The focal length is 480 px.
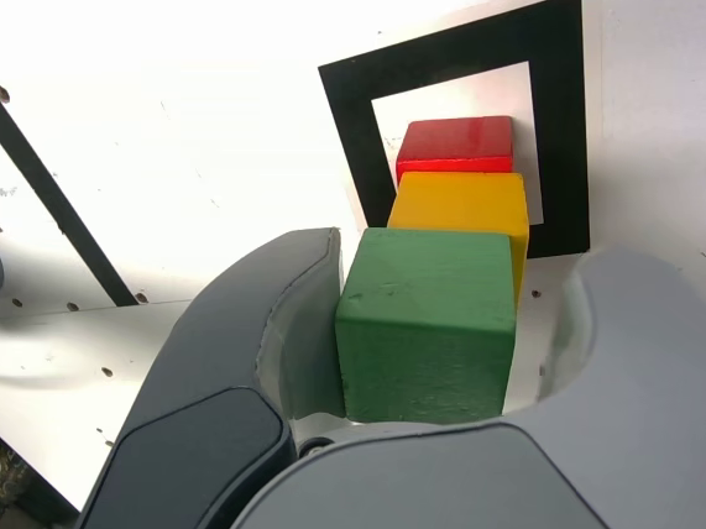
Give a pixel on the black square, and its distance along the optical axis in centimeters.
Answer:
(559, 129), 19.3 centimeters

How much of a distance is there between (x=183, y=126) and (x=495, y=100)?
0.464ft

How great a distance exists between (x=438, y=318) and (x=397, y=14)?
0.431 ft

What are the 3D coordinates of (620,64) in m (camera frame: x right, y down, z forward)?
(0.095, -0.071, 0.176)

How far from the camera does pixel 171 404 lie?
0.072 metres

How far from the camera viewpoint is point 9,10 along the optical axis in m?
0.214

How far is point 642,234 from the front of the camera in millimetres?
211

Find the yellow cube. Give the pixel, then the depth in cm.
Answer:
(463,202), 15.3 cm

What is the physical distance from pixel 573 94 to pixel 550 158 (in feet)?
0.085

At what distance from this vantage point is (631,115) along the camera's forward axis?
185mm

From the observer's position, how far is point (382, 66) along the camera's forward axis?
19.4cm

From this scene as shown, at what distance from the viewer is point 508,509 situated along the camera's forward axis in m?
0.051

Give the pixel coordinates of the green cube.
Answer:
(427, 331)

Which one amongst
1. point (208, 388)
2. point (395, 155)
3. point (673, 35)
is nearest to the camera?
point (208, 388)

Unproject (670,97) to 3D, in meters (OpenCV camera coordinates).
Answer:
(0.115, -0.060, 0.179)

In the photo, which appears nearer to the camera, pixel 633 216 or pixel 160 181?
pixel 633 216

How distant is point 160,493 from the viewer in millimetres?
60

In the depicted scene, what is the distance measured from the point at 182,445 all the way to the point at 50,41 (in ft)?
0.758

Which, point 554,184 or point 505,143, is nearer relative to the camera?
point 505,143

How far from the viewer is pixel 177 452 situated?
0.212ft
